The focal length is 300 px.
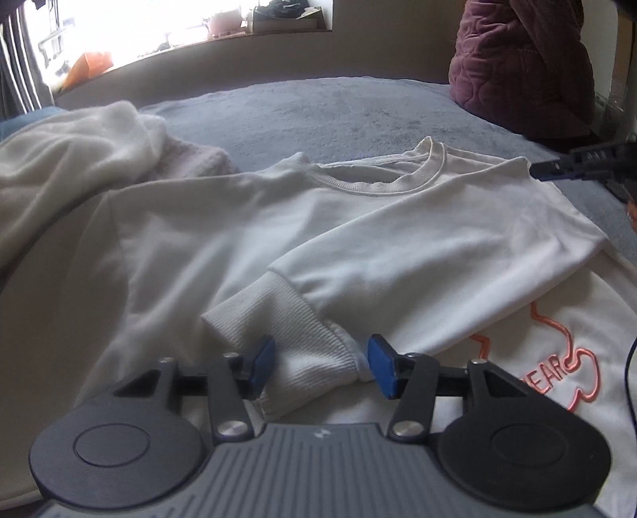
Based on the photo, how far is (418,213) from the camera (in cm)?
25.2

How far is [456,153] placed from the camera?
0.35m

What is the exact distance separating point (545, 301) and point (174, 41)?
82.64 inches

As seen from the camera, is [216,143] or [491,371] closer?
[491,371]

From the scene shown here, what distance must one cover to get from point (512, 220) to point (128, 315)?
1.133ft

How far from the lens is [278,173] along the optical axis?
0.940 ft

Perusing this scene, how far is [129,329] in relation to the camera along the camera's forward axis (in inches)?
5.69

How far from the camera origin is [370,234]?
0.22 metres

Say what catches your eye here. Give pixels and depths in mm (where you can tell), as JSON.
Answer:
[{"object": "maroon quilted garment", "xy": [516, 59], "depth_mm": 421}, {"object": "white sweatshirt", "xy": [239, 238], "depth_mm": 231}, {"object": "bright window sill", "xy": [198, 35]}, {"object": "grey bed cover", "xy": [337, 106], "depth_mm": 487}]

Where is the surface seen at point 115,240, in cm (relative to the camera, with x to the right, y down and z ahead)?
(-14.7, -2.2, 17.4)

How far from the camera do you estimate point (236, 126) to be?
0.43m

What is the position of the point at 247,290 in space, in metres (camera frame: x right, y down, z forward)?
(-0.046, 0.012, 0.181)

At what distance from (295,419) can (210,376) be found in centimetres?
7.2

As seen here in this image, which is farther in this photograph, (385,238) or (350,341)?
(385,238)

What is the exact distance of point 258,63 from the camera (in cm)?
107.7

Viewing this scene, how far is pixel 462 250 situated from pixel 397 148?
0.21m

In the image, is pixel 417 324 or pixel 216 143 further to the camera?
pixel 216 143

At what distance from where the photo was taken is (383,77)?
4.137 ft
